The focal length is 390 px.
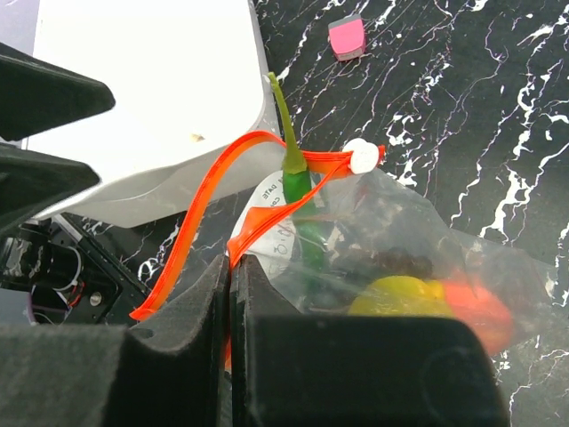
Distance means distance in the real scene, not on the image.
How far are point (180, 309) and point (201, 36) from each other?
0.611m

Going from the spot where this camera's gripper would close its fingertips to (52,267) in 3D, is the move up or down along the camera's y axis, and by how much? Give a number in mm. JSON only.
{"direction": "down", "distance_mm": 52}

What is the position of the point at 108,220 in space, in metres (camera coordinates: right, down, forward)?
(-0.225, 0.009, 0.476)

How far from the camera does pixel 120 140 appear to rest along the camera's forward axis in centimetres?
59.9

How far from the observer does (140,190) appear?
0.411m

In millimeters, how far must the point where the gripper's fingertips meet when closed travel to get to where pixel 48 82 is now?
139

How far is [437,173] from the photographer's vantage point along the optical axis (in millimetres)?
421

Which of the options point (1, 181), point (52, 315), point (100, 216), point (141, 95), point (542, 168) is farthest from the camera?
point (141, 95)

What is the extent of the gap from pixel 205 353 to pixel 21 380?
0.163 feet

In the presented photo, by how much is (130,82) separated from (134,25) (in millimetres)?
100

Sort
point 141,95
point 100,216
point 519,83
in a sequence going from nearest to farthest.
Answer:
point 519,83 → point 100,216 → point 141,95

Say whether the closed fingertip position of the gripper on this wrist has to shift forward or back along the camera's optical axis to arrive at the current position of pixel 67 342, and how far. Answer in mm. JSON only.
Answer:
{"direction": "back", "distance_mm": 115}

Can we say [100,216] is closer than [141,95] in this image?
Yes

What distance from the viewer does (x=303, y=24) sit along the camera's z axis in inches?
21.82

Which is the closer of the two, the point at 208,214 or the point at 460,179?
the point at 460,179

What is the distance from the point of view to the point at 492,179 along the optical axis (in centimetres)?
40.1

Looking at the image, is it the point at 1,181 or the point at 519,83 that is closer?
the point at 1,181

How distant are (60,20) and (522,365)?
2.360 ft

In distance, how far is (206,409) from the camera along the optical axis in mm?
79

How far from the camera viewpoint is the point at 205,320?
8.3 cm

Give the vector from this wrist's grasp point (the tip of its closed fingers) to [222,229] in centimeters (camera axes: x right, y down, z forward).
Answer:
(-5.9, 0.1, 33.9)

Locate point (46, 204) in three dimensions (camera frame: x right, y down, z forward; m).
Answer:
(-0.110, -0.004, 0.168)

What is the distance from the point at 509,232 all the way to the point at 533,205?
3.4 centimetres

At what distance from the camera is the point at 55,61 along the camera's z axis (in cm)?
52.5

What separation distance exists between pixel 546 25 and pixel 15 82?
0.504 m

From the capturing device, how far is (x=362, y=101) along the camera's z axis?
48.1 centimetres

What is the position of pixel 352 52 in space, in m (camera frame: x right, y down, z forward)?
(0.084, -0.202, 0.491)
